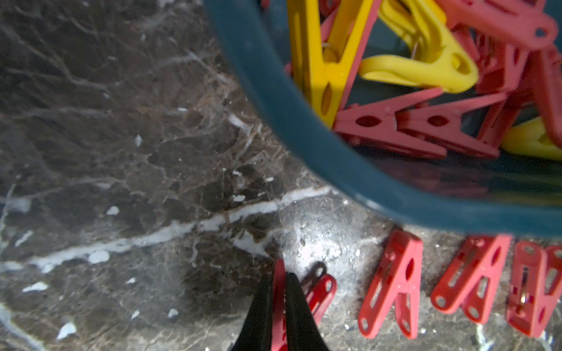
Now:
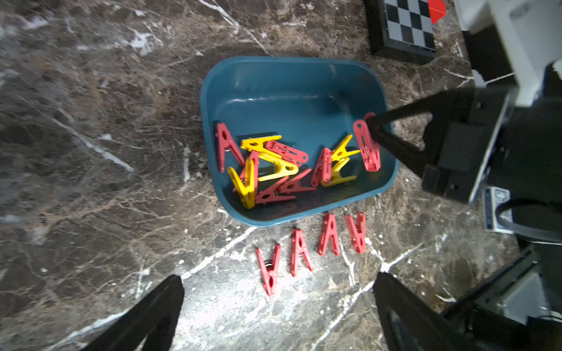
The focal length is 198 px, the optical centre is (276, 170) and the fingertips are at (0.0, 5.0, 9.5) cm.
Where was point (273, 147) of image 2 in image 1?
out of view
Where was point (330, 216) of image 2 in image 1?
[501, 236]
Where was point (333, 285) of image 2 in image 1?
out of view
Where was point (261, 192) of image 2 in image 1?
[355, 105]
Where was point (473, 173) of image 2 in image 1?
out of view
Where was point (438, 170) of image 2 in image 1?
out of view
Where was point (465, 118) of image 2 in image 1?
out of view
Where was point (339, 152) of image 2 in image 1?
out of view
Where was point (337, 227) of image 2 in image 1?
[503, 265]
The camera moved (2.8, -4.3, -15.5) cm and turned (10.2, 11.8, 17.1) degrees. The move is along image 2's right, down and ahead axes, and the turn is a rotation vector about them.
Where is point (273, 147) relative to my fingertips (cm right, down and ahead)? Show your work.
In image 1: out of view, so can't triangulate
Depth by eye: about 25.8 cm
Right of the camera: about -0.4 cm
Down from the camera: about -2.8 cm
Offset = (right, down, depth) - fingertips = (-0.4, -2.8, 25.8) - (0.0, 5.0, 9.5) = (-0.4, -7.8, 16.3) cm
If I closed now, would that point be between the fingertips? no
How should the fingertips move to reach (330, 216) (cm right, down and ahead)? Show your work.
In image 1: (501, 236)
Lens distortion: small
With the camera's turn undone = (501, 236) rotated by (-10.2, -11.8, -17.1) degrees = (443, 205)
Shift in x = 443 - 330 = 113 px
Pixels from centre = 443 - 276 = 167 px
Depth = (focal length * move right - pixels from centre * move ahead) / shift = (198 * 2.8 - 167 * (-15.5)) / 113 = (554.4 - (-2588.5)) / 113 = 3142.9 / 113 = 27.8 cm
Right of the camera: about 7.7 cm
Down from the camera: about 6.1 cm
Offset = (right, down, depth) - fingertips = (7.7, 6.1, 27.8) - (0.0, 5.0, 9.5) = (7.7, 1.1, 18.3) cm
If I closed now, would that point be between the fingertips? no
